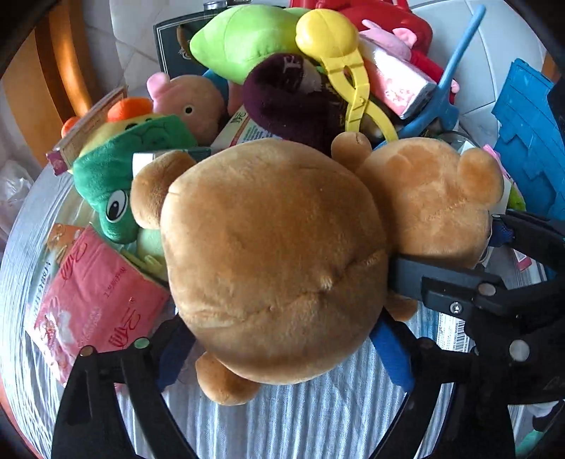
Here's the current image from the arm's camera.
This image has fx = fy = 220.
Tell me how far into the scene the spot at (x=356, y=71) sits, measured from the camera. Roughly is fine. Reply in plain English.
About 5in.

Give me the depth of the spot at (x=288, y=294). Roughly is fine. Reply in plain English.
I'd estimate 3in.

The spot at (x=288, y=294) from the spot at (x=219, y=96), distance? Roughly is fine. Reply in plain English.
Just about 11in.

